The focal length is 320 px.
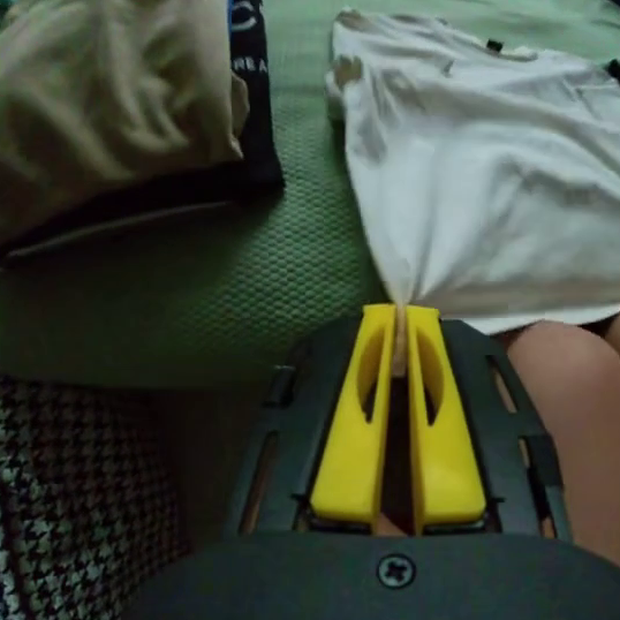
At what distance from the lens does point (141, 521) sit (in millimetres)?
560

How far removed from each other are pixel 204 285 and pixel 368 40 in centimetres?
42.2

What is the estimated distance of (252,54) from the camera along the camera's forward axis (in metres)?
0.30

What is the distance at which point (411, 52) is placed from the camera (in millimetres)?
389

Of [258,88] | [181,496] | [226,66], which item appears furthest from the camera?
[181,496]

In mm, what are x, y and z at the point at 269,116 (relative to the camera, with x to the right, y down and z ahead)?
(-54, -206, 322)

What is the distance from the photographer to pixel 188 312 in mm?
327

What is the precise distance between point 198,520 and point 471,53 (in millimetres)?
1207

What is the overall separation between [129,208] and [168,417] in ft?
2.26

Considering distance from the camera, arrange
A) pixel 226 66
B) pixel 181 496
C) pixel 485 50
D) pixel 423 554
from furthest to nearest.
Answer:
pixel 181 496, pixel 485 50, pixel 226 66, pixel 423 554

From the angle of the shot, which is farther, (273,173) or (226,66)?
(273,173)

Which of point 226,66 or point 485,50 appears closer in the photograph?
point 226,66

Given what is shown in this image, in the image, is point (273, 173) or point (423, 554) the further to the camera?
point (273, 173)

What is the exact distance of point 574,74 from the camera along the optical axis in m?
0.38

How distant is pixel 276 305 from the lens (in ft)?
1.06

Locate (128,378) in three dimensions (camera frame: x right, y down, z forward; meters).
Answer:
(-0.218, 0.075, 0.357)

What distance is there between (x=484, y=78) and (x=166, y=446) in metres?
1.02

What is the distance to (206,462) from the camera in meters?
0.81

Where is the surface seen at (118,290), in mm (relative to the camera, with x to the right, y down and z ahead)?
(-211, -22, 331)

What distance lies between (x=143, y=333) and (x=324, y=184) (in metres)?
0.25

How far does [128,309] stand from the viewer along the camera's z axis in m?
0.33

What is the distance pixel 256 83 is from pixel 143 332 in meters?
0.28

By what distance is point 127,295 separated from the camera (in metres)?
0.33
